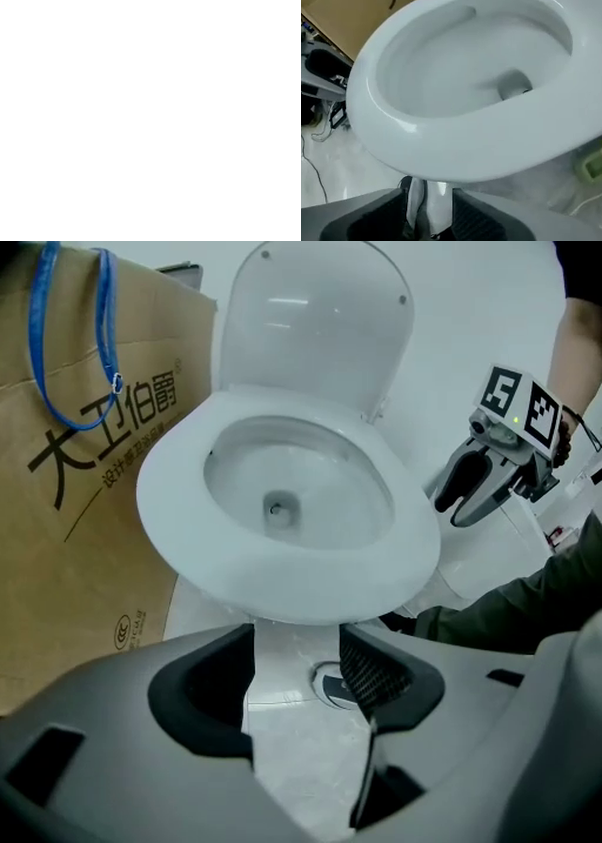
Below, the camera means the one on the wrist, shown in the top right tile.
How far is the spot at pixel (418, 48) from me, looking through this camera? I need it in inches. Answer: 11.6
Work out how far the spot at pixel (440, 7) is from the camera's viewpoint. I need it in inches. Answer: 9.6
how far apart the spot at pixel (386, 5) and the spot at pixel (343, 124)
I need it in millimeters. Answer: 720
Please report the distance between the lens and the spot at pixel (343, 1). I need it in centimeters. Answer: 25.6
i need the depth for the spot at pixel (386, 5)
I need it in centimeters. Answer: 32.0
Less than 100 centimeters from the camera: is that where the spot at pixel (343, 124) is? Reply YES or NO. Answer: YES
